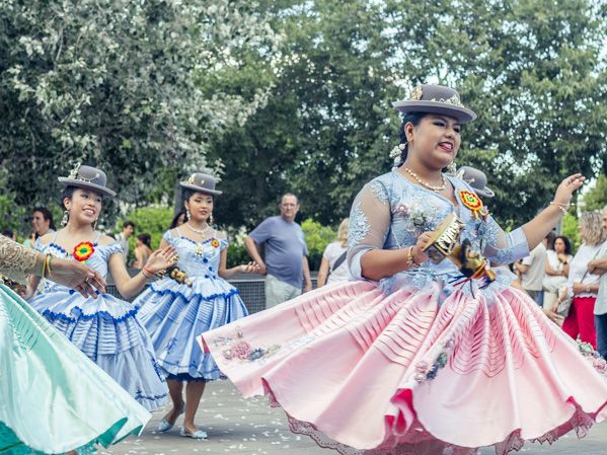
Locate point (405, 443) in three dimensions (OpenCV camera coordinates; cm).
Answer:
(45, 94, 656)

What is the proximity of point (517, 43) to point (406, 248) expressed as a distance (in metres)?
46.1

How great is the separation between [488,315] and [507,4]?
4648cm

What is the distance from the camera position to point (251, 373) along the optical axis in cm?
670

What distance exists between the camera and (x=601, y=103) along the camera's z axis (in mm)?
51124

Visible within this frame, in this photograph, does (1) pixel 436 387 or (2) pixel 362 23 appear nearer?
(1) pixel 436 387

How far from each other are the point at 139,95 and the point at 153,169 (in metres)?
1.25

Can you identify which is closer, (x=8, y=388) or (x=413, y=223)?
(x=8, y=388)

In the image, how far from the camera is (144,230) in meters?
43.0

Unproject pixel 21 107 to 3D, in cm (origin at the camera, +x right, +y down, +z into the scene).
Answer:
(-372, -158, 1986)

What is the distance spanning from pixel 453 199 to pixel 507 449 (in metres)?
1.26

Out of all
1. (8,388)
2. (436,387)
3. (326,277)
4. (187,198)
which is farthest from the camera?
(326,277)

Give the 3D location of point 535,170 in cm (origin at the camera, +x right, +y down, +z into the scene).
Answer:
(776, -189, 5072)

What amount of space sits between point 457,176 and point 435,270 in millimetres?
884

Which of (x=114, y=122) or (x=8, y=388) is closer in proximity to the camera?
(x=8, y=388)

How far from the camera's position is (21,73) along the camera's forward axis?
1942cm

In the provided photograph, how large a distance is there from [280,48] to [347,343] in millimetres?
15659

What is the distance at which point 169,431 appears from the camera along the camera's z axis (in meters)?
13.3

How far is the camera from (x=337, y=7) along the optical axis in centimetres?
5252

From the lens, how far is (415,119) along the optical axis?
7.11 metres

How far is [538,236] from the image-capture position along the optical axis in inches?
269

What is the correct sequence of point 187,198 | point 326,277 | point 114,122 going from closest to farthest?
point 187,198 → point 326,277 → point 114,122

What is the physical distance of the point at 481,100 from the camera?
166 feet
